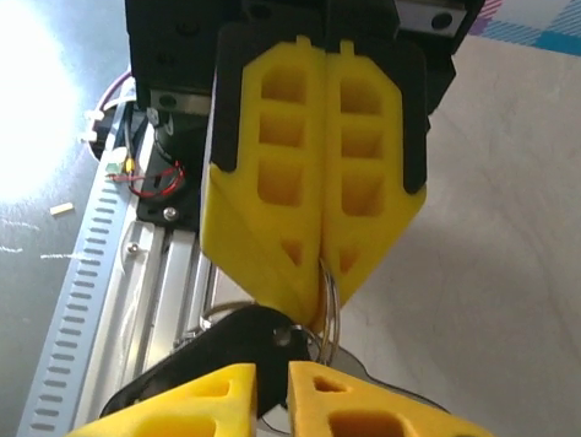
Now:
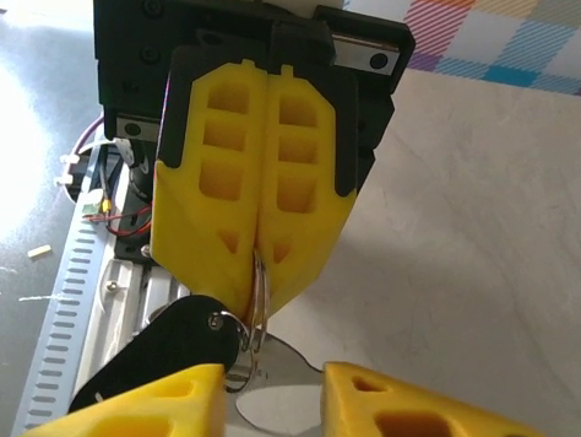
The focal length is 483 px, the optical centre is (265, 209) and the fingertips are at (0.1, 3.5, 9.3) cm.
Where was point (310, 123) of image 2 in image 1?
[374, 110]
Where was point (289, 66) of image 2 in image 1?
[349, 43]
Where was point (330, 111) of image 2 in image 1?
[396, 95]
